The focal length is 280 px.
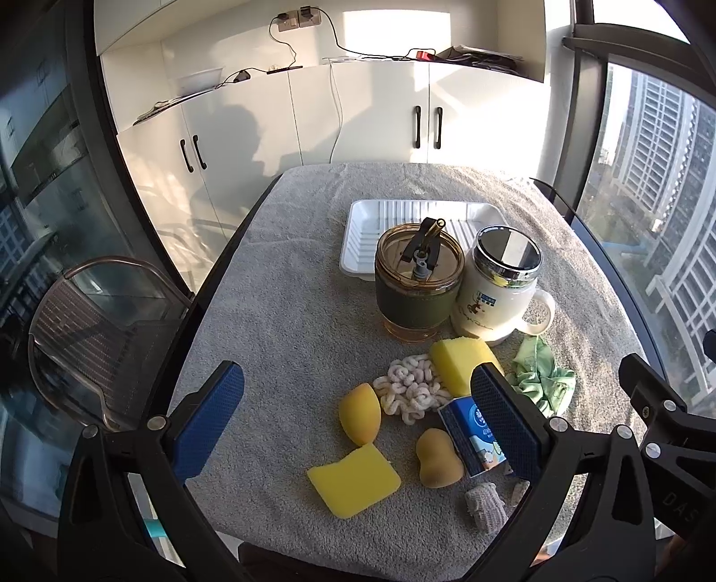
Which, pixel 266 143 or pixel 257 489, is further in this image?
pixel 266 143

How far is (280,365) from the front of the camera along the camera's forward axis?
30.1 centimetres

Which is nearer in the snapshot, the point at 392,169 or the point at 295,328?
the point at 295,328

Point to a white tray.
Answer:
(385, 224)

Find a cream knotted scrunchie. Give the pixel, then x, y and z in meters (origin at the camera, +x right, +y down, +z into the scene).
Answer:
(410, 392), at (0.050, 0.097, 0.239)

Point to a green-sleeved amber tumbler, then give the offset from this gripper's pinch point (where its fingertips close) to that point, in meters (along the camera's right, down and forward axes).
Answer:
(416, 287), offset (0.053, -0.035, 0.106)

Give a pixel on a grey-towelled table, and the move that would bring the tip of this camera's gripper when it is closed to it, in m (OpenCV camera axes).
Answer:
[291,314], offset (-0.083, 0.000, 0.222)

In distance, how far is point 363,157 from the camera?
760 millimetres

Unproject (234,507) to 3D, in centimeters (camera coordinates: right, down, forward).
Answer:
(-11.8, 21.6, 18.6)

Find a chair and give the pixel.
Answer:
[90, 331]

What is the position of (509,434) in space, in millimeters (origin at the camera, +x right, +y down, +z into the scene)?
(50, 48, 70)

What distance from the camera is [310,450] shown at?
0.234 metres

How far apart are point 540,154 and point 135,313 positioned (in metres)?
1.881

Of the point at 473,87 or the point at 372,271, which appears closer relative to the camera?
the point at 372,271

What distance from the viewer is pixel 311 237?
0.468 m

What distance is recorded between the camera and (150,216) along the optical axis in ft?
3.105

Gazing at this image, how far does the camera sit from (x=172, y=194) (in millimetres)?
869

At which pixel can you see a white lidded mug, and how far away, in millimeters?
[492, 291], 240 millimeters

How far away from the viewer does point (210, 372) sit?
0.296 meters

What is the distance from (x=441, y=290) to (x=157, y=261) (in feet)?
4.440

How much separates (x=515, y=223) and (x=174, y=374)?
0.627 metres

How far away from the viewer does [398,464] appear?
0.218 m

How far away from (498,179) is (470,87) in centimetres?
27.7
